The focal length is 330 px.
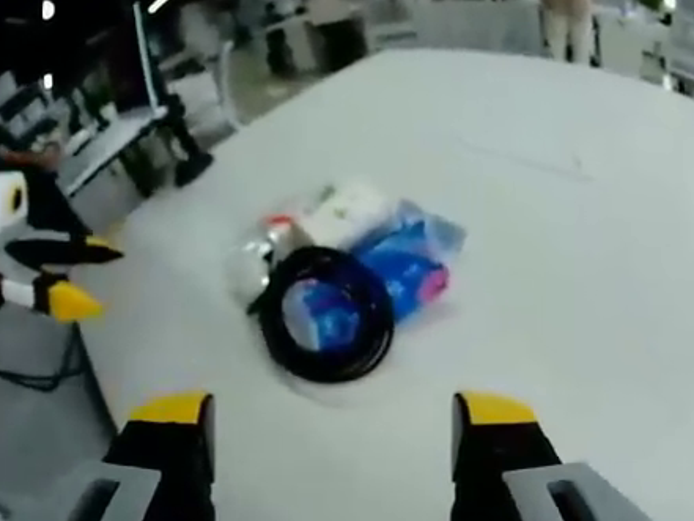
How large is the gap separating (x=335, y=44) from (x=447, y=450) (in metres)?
3.624

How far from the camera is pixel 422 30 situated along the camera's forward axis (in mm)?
949

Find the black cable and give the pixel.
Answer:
(328,314)

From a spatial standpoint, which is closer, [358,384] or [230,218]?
[358,384]

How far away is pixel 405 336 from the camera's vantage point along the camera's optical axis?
0.279 m

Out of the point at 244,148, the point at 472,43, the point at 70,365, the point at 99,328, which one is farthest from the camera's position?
the point at 472,43

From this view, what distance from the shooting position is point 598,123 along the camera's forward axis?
1.413ft

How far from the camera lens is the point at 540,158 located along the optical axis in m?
0.399

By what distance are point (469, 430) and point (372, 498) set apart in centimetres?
16.3

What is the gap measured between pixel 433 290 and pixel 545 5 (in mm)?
2744

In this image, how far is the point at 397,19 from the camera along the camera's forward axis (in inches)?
92.40

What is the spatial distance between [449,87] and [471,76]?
96mm

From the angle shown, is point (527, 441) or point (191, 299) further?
point (191, 299)

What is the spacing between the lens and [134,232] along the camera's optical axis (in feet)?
1.752

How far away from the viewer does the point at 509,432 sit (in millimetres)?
75

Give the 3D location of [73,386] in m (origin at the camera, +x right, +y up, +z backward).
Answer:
(-0.341, -0.167, -0.293)

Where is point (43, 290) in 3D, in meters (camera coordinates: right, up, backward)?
(-0.238, -0.028, -0.181)

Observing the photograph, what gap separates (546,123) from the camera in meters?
0.461
